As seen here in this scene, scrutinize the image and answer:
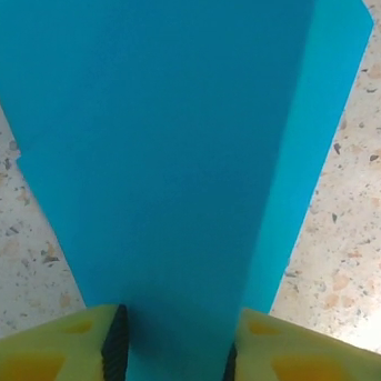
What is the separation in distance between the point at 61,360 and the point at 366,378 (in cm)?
4.6

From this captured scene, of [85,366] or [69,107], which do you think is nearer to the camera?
[85,366]

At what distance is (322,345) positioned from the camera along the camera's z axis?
0.242 feet

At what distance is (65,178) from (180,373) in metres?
0.052

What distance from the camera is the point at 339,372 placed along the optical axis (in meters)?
0.071

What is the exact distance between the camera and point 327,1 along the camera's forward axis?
0.107 meters

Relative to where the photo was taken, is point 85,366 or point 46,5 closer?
point 85,366

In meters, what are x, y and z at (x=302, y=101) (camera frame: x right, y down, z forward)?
(0.027, -0.022, 0.106)

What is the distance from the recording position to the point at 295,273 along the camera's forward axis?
10.8cm

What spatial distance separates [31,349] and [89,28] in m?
0.075

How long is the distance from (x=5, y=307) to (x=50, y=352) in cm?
4.4

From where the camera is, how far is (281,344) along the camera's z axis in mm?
74

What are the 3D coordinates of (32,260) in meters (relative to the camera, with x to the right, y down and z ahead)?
(-0.040, 0.018, 0.107)

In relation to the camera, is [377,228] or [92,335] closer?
[92,335]

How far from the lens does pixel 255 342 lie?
0.243ft

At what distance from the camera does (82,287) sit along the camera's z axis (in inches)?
4.22

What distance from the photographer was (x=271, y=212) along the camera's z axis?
106mm
